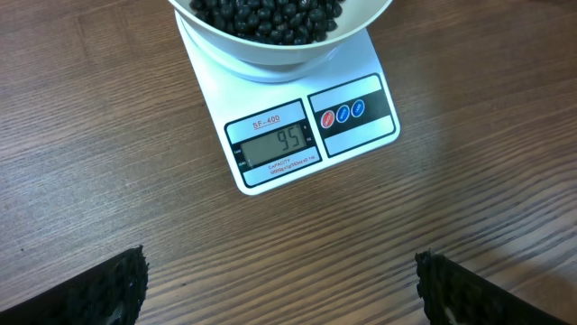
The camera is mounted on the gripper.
**Question:** Which way should you move, and how far in each direction, so you point directly at the white scale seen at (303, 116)? Answer in a sentence.
**Answer:** That's 12 mm right and 0 mm up.

**Question:** what's the side-to-side gap from the fingers to the display seen at (283, 141)
Tell me briefly.
**Answer:** Roughly 4 mm left.

